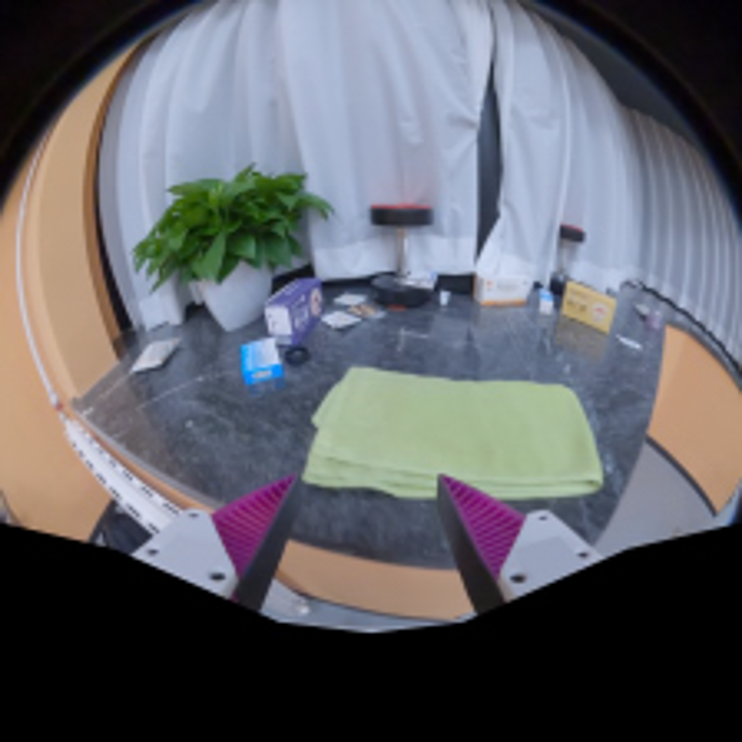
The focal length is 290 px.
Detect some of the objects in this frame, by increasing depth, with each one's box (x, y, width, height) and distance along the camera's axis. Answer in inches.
green folded towel: [305, 368, 298, 132]; 14.3 in
potted green plant: [132, 166, 199, 165]; 18.0 in
tissue box: [242, 338, 43, 46]; 20.3 in
black round object: [285, 344, 26, 20]; 21.7 in
small white packet: [129, 338, 50, 36]; 22.4 in
purple box: [265, 278, 60, 66]; 22.6 in
black round object: [371, 205, 63, 24]; 24.1 in
yellow box: [560, 282, 56, 53]; 25.0 in
small white packet: [321, 311, 40, 17]; 27.2 in
black round object: [371, 275, 63, 33]; 28.5 in
black table lamp: [371, 205, 63, 103]; 28.5 in
small white packet: [398, 272, 39, 20]; 28.6 in
black round object: [560, 225, 26, 17]; 29.1 in
tissue box: [474, 275, 59, 30]; 29.3 in
black round object: [550, 275, 16, 23]; 34.3 in

